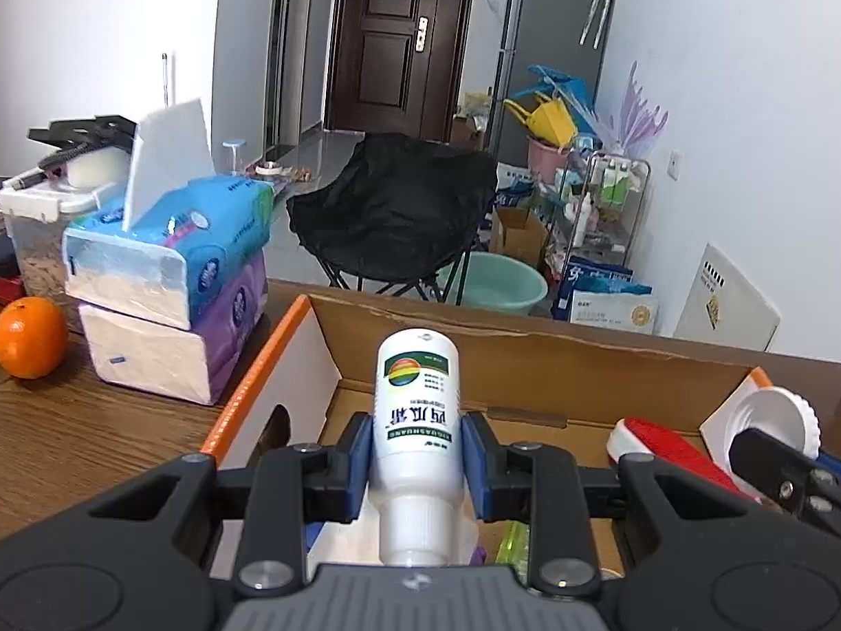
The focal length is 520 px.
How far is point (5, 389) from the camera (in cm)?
29.0
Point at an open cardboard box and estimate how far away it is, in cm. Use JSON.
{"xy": [490, 332], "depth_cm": 32.8}
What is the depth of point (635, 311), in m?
1.567
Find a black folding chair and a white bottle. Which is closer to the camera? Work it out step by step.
Black folding chair: pixel (393, 210), depth ~ 159.5 cm
White bottle: pixel (417, 382), depth ~ 14.4 cm
Compare the depths: 14.4 < 159.5
Closer: white bottle
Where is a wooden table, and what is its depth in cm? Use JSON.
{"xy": [9, 458], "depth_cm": 24.1}
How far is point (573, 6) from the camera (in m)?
2.382
